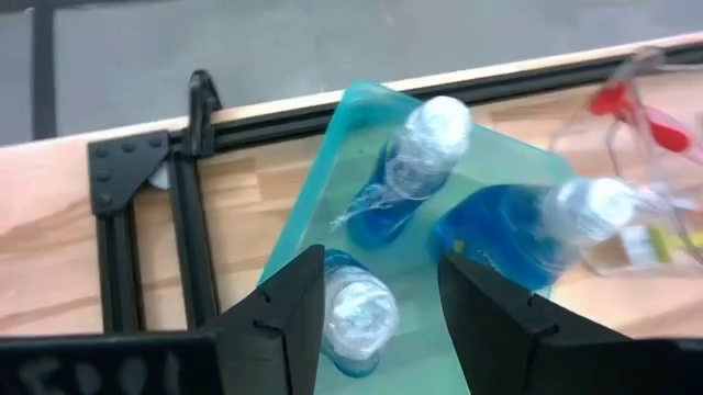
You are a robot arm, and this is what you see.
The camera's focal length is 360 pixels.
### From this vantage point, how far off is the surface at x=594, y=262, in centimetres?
Approximately 33.3 centimetres

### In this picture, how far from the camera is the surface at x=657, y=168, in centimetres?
Approximately 37.3 centimetres

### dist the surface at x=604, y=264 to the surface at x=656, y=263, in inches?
Approximately 1.9 inches

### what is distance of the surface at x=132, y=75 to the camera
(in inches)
Approximately 47.7 inches

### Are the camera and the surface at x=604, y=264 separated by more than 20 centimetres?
Yes

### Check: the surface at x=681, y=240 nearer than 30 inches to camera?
Yes

